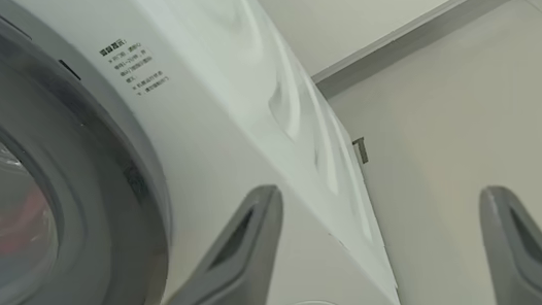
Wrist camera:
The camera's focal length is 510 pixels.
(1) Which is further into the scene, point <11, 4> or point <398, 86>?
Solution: Of point <11, 4> and point <398, 86>, the camera is farther from point <398, 86>.
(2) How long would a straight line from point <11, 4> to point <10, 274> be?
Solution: The distance from point <11, 4> to point <10, 274> is 289 mm.
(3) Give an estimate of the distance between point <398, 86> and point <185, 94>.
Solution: The direct distance between point <398, 86> and point <185, 94> works out to 655 mm.
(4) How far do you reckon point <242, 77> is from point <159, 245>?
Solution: The Euclidean distance from point <242, 77> to point <159, 245> measures 167 mm.
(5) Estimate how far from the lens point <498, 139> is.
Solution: From the lens, point <498, 139> is about 718 mm away.
